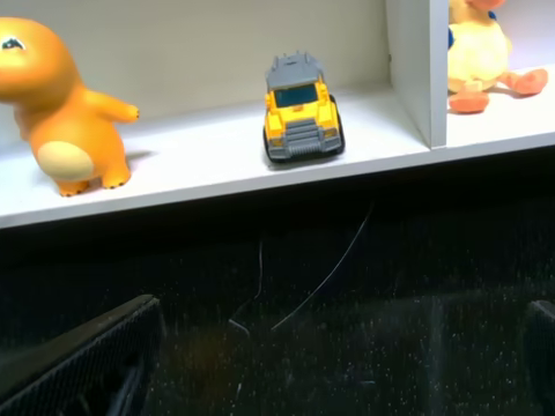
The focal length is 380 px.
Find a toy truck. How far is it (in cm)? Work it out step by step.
Pixel: (302, 131)
Opposite edges: (267, 110), (334, 101)
Span in the image = √((334 − 267)² + (110 − 101)²) = 68 px
Real span ≈ 5.3 cm
Depth = focal length × real span / span in the image = 380 × 5.3 / 68 = 29.6 cm
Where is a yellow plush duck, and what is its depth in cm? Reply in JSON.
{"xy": [480, 46], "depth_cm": 32.2}
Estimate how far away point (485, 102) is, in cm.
32.3
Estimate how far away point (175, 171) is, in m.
0.329
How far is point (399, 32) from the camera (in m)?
0.355
